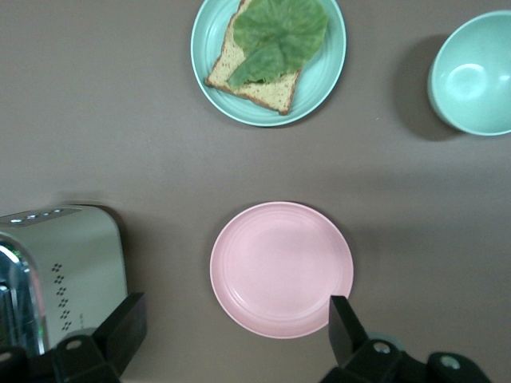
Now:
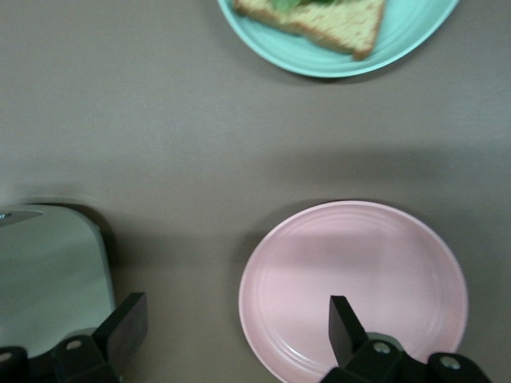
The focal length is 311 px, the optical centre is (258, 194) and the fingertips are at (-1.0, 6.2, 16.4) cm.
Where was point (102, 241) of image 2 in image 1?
[118, 232]
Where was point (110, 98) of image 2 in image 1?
[125, 134]
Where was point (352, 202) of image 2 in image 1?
[282, 202]
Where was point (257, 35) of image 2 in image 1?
[221, 98]
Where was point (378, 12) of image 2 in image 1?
[291, 89]
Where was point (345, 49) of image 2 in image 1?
[273, 109]
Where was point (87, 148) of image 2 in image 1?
[109, 167]
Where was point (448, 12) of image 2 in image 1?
[332, 87]
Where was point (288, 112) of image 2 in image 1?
[241, 146]
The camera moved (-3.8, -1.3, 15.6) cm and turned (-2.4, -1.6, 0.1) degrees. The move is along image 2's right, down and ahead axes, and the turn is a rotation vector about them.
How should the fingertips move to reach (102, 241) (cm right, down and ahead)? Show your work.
Same point in image 1: (118, 232)
Lens distortion: small
Without the rotation = (118, 232) rotated by (2.4, 1.6, -0.1) degrees = (129, 219)
Disparity in x = 129 - 102 = 27 px
Pixels from centre = 129 - 258 = -129 px
Depth = (focal length · move right - pixels from centre · move ahead) / disparity = (311 · (-3.8) - (-129) · 15.6) / 27 = (-1181.8 - (-2012.4)) / 27 = 830.6 / 27 = 30.8 cm
Right of the camera = (x - centre x) · depth / focal length = (102 - 258) · 30.8 / 311 = -15.4 cm
Down from the camera = (y - centre y) · depth / focal length = (241 - 194) · 30.8 / 311 = 4.7 cm
Offset = (right, down, depth) - fingertips = (-15.4, 4.7, 30.8) - (-1.0, 6.2, 16.4) = (-14.4, -1.5, 14.4) cm
Would closing now pinch that exact spot? no
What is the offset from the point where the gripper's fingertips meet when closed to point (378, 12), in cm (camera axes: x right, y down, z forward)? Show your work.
Same point in image 1: (291, 89)
Lens distortion: small
Without the rotation = (291, 89) rotated by (2.4, 1.6, -0.1) degrees = (300, 74)
Disparity in x = 300 - 378 = -78 px
Pixels from centre = 300 - 258 = 42 px
Depth = (focal length · move right - pixels from centre · move ahead) / disparity = (311 · (-3.8) - 42 · 15.6) / (-78) = (-1181.8 - 655.2) / (-78) = -1837 / (-78) = 23.6 cm
Right of the camera ≈ 9.3 cm
Down from the camera ≈ -14.1 cm
Offset = (right, down, depth) - fingertips = (9.3, -14.1, 23.6) - (-1.0, 6.2, 16.4) = (10.3, -20.3, 7.2) cm
Would closing now pinch that exact spot? no
